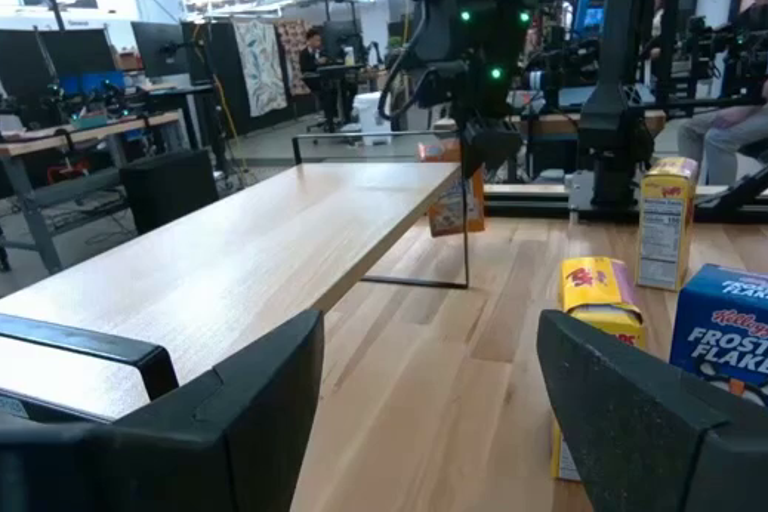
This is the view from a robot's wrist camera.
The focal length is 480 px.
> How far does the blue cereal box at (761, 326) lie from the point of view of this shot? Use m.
about 0.248 meters
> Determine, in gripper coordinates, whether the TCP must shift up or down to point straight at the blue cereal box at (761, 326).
down
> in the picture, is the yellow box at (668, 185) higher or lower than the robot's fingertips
higher
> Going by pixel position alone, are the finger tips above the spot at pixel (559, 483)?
yes
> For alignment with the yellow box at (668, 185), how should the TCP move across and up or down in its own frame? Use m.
right: 0.257 meters, down: 0.045 meters
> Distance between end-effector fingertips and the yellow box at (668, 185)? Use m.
about 0.449 meters
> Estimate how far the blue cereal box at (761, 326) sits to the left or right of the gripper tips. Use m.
right: 0.182 meters
